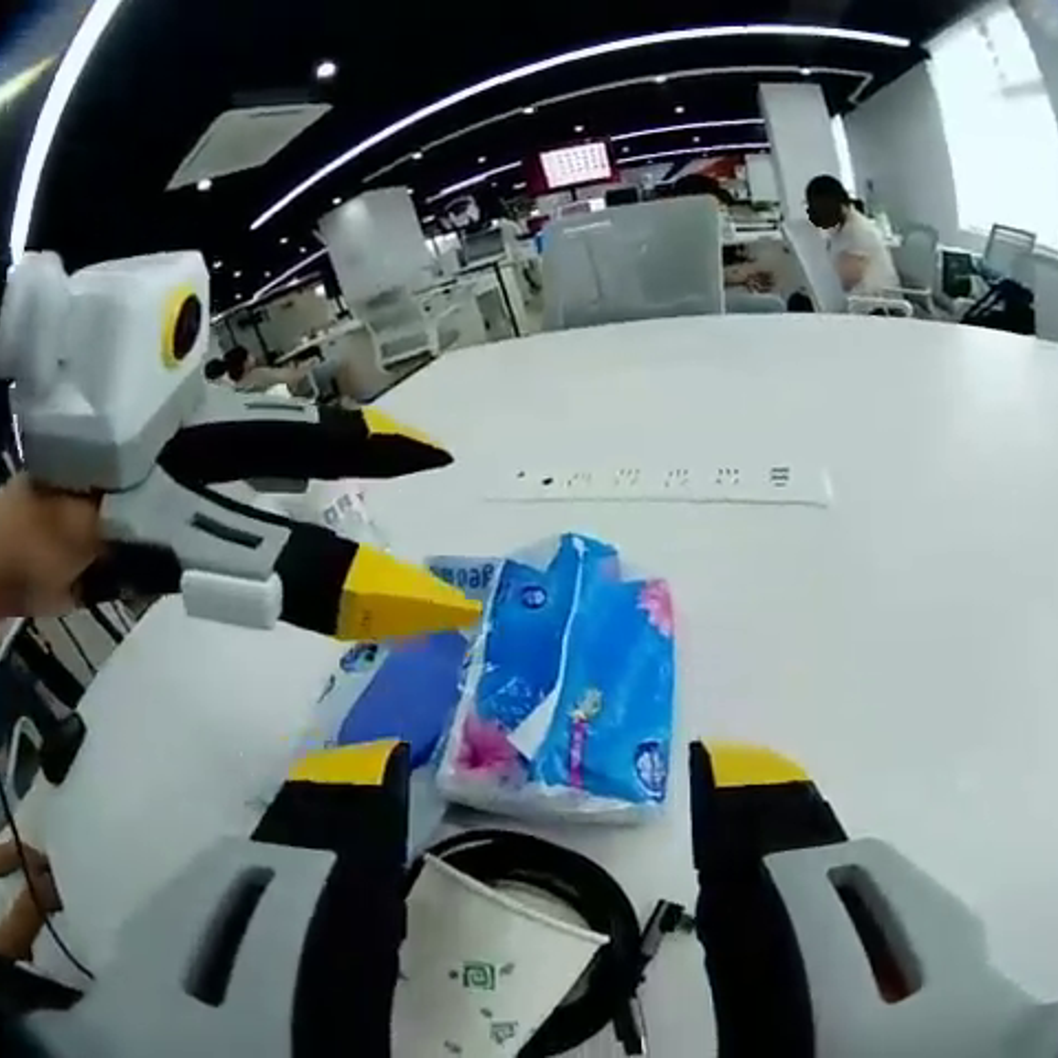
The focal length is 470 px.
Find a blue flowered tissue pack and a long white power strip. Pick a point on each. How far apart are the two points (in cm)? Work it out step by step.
Blue flowered tissue pack: at (560, 726), depth ≈ 17.7 cm
Long white power strip: at (732, 483), depth ≈ 35.3 cm
Difference in the image plane ≈ 18.8 cm
Depth difference = 35.3 − 17.7 = 17.6 cm
Distance = √(difference in the image plane² + depth difference²) = √(18.8² + 17.6²) = 25.8 cm
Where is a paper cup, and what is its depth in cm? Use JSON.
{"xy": [472, 931], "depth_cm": 14.5}
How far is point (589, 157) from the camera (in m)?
2.427
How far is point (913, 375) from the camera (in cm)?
43.0
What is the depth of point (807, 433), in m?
0.386
